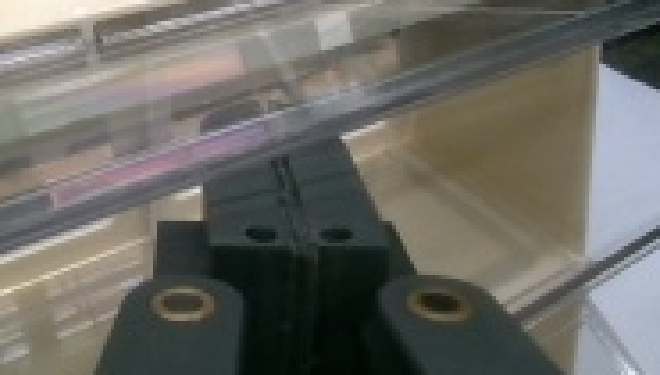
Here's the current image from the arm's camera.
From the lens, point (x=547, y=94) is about 0.28m away.
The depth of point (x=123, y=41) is 0.16m.
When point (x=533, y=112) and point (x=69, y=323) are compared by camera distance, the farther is point (x=533, y=112).
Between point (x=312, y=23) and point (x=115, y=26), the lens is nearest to point (x=115, y=26).
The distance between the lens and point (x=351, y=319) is 0.08m.
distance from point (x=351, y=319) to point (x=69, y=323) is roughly 0.19m
